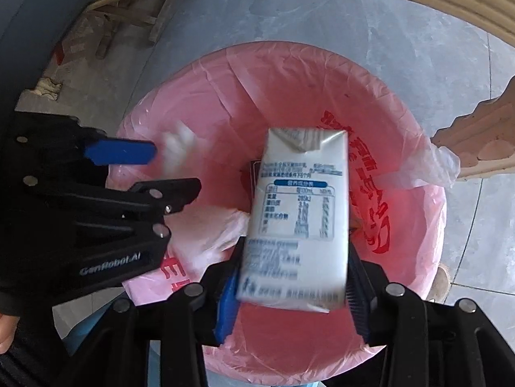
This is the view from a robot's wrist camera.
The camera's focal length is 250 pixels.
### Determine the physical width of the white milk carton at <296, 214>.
About 0.039 meters.

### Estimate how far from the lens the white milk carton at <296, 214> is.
About 0.095 meters.

